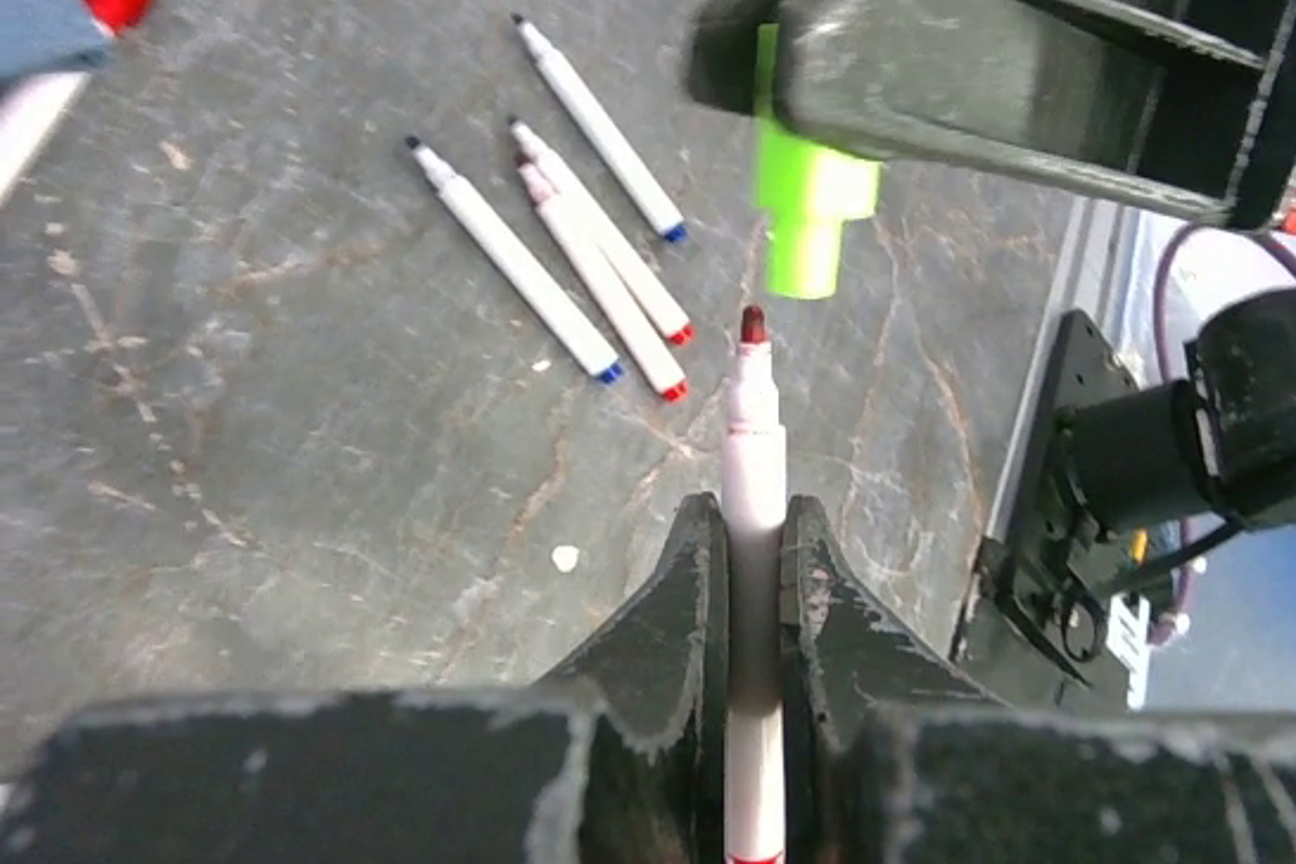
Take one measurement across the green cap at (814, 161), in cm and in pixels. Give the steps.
True span ~ 1.5 cm
Opposite edges: (756, 161), (869, 161)
Span in the image = 869 - 756 = 113 px
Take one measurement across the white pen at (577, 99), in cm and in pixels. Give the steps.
True span ~ 8.7 cm
Opposite edges: (515, 14), (679, 238)
Span in the image = sqrt((679 - 515)**2 + (238 - 14)**2) = 278 px
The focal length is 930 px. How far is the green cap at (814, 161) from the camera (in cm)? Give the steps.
Depth = focal length * true span / span in the image = 930 * 1.5 / 113 = 12.3 cm
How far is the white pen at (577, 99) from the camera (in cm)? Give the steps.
Depth = focal length * true span / span in the image = 930 * 8.7 / 278 = 29.1 cm
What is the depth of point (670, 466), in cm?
28.5
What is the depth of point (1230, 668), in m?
0.514
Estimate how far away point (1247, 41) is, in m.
0.136
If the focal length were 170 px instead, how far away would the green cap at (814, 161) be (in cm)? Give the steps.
Depth = focal length * true span / span in the image = 170 * 1.5 / 113 = 2.3 cm
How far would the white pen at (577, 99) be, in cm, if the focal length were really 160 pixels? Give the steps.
Depth = focal length * true span / span in the image = 160 * 8.7 / 278 = 5.0 cm
